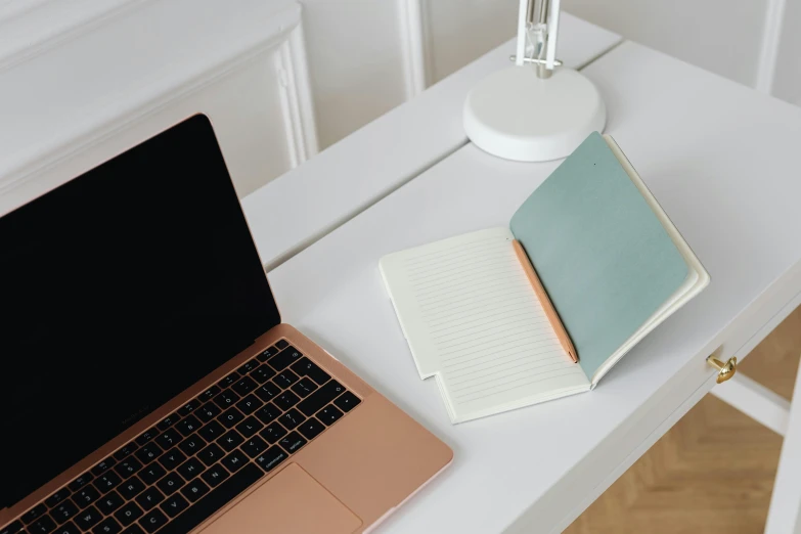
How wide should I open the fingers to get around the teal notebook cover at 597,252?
0.121 m

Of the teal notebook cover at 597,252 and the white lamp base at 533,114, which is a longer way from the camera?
the white lamp base

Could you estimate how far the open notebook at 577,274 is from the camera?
1.190 m

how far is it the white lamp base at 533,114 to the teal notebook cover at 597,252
0.263 m

